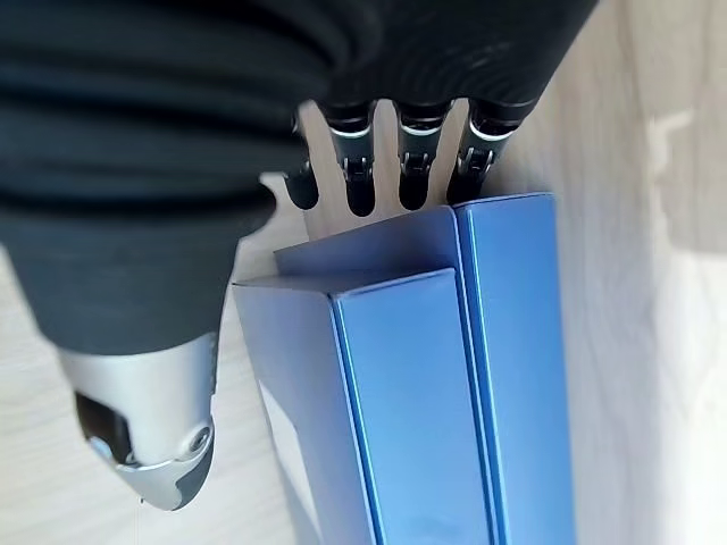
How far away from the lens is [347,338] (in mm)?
113

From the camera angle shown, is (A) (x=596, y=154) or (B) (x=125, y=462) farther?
(A) (x=596, y=154)

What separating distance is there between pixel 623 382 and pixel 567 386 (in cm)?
2.1

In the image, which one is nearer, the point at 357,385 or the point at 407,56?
the point at 407,56

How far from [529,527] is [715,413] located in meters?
0.081

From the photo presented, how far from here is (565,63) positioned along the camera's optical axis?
0.417 ft

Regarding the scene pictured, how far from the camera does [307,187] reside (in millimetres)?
170

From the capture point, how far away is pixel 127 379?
0.240 feet

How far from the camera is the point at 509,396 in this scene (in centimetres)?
13.8

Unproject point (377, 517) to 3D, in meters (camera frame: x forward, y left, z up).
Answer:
(0.125, -0.011, -0.081)

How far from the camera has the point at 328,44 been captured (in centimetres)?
4.9

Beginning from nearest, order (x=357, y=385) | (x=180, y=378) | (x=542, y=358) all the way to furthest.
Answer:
(x=180, y=378)
(x=357, y=385)
(x=542, y=358)

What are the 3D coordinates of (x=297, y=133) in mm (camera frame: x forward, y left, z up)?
(62, 8, 27)

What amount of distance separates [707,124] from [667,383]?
0.086 metres

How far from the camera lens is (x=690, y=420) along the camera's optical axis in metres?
0.122

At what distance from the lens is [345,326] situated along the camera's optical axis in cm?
11.3

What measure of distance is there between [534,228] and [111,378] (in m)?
0.141
